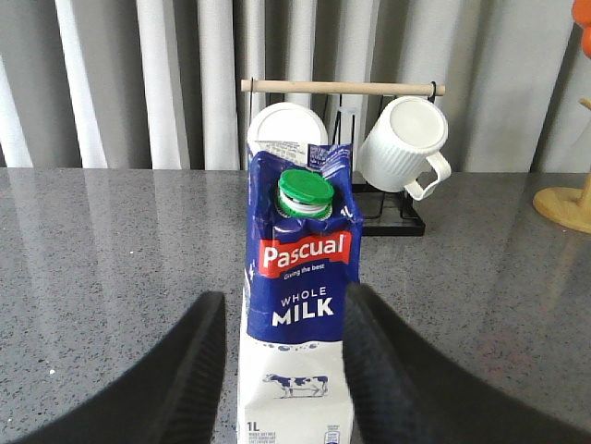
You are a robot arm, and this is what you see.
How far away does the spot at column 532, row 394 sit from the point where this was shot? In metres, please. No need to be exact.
Approximately 0.36 m.
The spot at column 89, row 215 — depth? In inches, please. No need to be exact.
Close to 23 in.
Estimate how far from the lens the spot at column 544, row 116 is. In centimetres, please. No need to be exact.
Around 73 cm.
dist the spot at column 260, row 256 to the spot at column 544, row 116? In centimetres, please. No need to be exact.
Straight line: 68 cm.
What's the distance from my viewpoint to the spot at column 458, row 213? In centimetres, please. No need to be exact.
The spot at column 458, row 213 sits about 64 cm away.
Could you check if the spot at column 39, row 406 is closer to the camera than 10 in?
no
